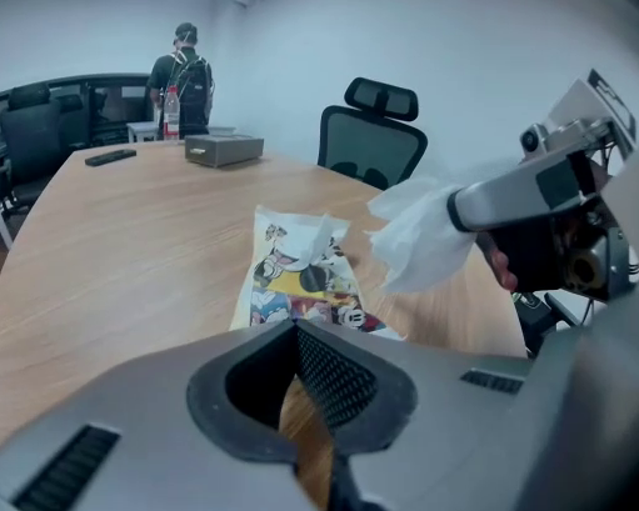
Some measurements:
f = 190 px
Tell me how far into the scene the person seen at (184, 76) sits, measured from the camera. In millimetres, please. 692 mm
Relative to the camera, is the crumpled white wet wipe seen at (419, 241) nearer than the pack seen at (299, 267)? (yes/no) Yes
How far back from the lens is the surface at (392, 123), in millimetres? 761 mm
